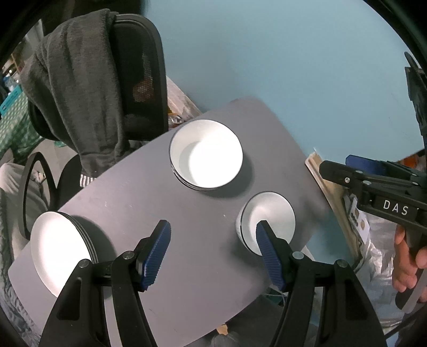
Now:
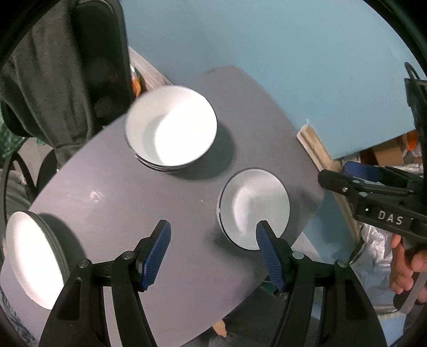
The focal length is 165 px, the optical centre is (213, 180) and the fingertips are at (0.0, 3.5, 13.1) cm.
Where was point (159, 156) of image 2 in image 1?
[193, 177]
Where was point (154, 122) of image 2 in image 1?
[189, 148]
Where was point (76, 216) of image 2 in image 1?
[111, 221]
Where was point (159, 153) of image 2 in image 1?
[193, 175]
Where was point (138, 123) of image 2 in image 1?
[177, 147]
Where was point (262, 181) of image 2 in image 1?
[275, 202]
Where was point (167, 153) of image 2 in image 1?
[200, 175]
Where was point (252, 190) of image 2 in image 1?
[266, 209]
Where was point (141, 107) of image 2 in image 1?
[180, 135]
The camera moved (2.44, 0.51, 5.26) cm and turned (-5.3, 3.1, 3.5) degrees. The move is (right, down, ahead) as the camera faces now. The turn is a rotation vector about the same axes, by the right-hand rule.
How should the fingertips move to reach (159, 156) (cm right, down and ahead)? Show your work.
Match in image 1: (193, 177)
Lens distortion: too large to triangulate
Estimated depth ≈ 21.9 cm
Right of the camera ≈ -7.5 cm
Down from the camera ≈ -3.3 cm
From the fingertips = (right, down, depth) − fingertips = (-7.5, -3.3, 21.9) − (0.0, 3.5, 13.1) = (-7.5, -6.8, 8.8) cm
Between the fingers? no
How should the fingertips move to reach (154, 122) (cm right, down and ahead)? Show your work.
Match in image 1: (189, 148)
Lens distortion: too large to triangulate
Estimated depth ≈ 22.1 cm
Right of the camera ≈ -8.7 cm
Down from the camera ≈ -8.4 cm
From the fingertips = (right, down, depth) − fingertips = (-8.7, -8.4, 22.1) − (0.0, 3.5, 13.1) = (-8.7, -11.9, 9.0) cm
Between the fingers? no
